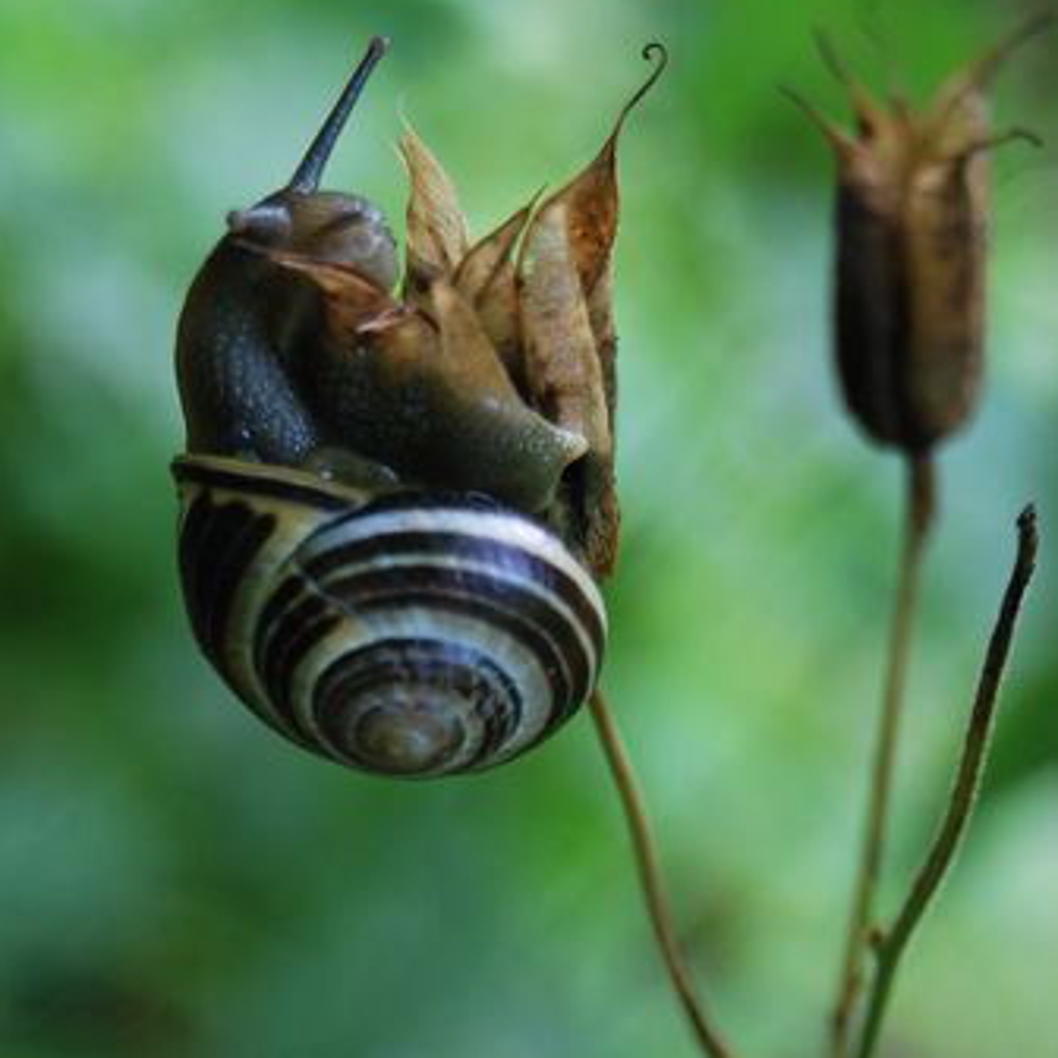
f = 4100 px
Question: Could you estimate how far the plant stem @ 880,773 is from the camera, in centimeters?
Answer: 20.9 centimeters

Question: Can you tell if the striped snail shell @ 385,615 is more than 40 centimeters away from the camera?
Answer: No

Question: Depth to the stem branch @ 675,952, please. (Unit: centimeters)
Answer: 20.3 centimeters

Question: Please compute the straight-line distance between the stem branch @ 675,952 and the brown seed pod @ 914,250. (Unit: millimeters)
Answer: 40 millimeters

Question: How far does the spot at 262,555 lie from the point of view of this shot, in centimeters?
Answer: 18.9 centimeters

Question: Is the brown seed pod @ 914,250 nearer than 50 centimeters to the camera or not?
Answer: Yes

